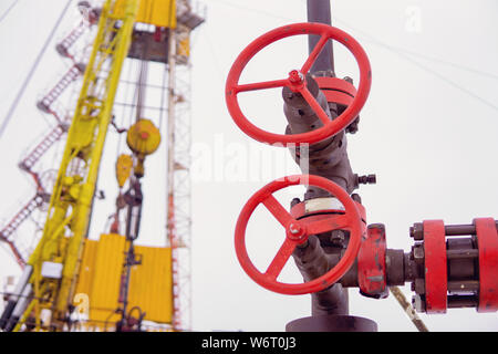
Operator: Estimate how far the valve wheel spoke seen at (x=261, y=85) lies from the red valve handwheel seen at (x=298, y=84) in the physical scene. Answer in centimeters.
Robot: Estimated: 17.9 cm.
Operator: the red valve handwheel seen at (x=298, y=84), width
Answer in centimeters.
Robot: Around 36.2 cm across.
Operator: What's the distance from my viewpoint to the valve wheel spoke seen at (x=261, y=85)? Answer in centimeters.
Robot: Looks like 215.7 cm.
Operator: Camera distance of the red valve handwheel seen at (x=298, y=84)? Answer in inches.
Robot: 78.7 in, roughly.
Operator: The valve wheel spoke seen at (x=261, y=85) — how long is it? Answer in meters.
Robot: Around 0.141 m, longest side.
